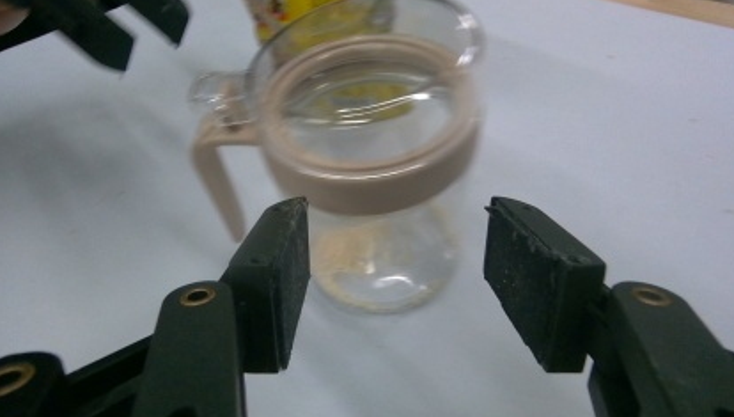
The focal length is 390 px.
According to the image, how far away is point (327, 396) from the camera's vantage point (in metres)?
0.160

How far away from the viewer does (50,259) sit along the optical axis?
227 mm

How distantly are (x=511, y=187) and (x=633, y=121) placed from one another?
9.6 cm

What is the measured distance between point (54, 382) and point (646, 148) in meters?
0.273

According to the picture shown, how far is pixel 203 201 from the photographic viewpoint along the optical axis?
241mm

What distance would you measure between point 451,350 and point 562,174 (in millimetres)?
122

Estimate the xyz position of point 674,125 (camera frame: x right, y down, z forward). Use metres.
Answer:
(0.186, -0.051, 0.231)

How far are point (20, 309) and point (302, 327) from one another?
0.161 meters

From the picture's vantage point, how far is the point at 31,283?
0.219 metres

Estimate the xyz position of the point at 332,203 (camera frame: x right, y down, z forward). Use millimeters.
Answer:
(-13, -2, 141)

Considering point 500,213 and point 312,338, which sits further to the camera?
point 312,338

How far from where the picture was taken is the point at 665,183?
0.205 metres

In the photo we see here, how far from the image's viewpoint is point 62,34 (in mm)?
172

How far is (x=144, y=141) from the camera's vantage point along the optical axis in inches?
11.31

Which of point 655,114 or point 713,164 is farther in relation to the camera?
point 655,114

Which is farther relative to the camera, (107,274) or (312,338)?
(107,274)

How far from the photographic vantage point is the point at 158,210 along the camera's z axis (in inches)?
9.50

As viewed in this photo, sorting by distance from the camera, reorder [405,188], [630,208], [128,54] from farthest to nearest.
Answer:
[630,208] → [128,54] → [405,188]

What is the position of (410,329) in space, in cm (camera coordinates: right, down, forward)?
(2.0, 5.4, 17.3)

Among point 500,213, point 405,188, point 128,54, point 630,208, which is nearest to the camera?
point 500,213

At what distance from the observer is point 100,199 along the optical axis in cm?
25.4

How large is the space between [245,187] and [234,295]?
18.3cm

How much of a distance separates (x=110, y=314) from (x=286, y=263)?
17.4 cm
